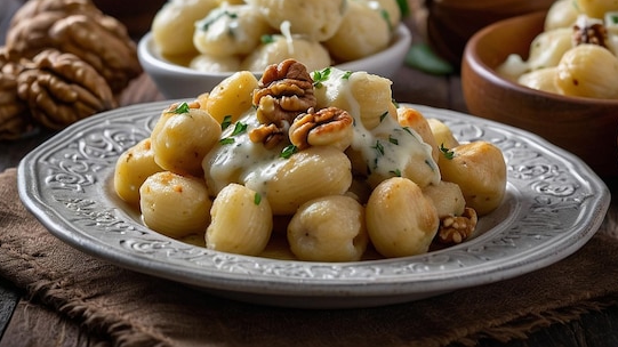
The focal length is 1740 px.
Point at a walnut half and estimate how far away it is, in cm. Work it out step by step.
Location: (63, 89)
Edges: (17, 79), (115, 103)
Apparent span = sqrt((115 - 17)^2 + (103 - 79)^2) = 101 px
Actual span ≈ 4.8 cm
Distance = focal length * actual span / apparent span = 1740 * 4.8 / 101 = 82.7 cm
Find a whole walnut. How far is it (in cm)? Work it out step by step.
Location: (75, 39)
Edges: (13, 18), (138, 59)
Apparent span = sqrt((138 - 13)^2 + (59 - 18)^2) = 132 px
Actual span ≈ 6.6 cm
Distance = focal length * actual span / apparent span = 1740 * 6.6 / 132 = 87.0 cm
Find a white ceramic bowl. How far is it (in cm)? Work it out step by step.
Location: (206, 81)
Edges: (149, 74), (404, 56)
Apparent span = sqrt((404 - 149)^2 + (74 - 56)^2) = 256 px
Actual span ≈ 12.1 cm
Distance = focal length * actual span / apparent span = 1740 * 12.1 / 256 = 82.2 cm
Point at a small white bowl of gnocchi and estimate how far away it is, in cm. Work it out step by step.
Location: (273, 24)
Edges: (141, 40), (399, 10)
Apparent span = sqrt((399 - 141)^2 + (40 - 10)^2) = 260 px
Actual span ≈ 12.1 cm
Distance = focal length * actual span / apparent span = 1740 * 12.1 / 260 = 81.0 cm
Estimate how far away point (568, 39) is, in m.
0.802
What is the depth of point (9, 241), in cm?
69.0
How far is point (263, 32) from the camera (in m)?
0.805
